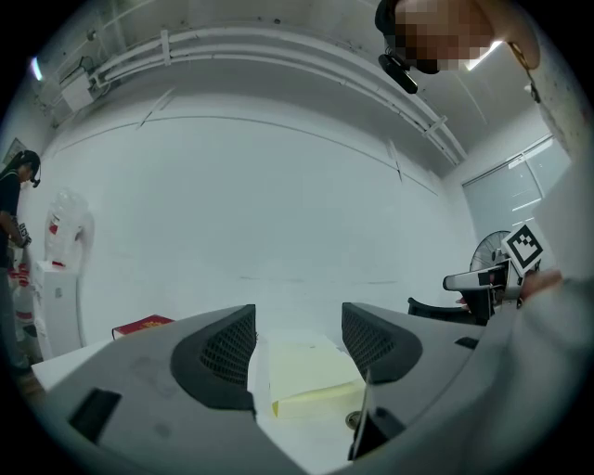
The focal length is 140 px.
At what distance from the camera does the spot at pixel (237, 199) appear in mm? Roughly is fine. around 687 mm
depth from camera for the spot at pixel (227, 287)
Report lengths in mm. Roughly is fine. around 579 mm
200 mm: is the spot at pixel (266, 364) farther than that from the camera? yes
Depth estimate for the spot at pixel (367, 176), please. Report lengths in mm. Roughly is fine. around 1019 mm
Estimate how far the spot at pixel (169, 263) lies from the spot at pixel (266, 364) in the physical scene. Report lengths in mm. Roughly is fine. around 617 mm
Where along the depth axis is the spot at pixel (206, 213), counting from the camera in mm? Roughly is fine. around 626 mm
Range to the spot at pixel (169, 263) in mm? Roughly is fine. around 519 mm
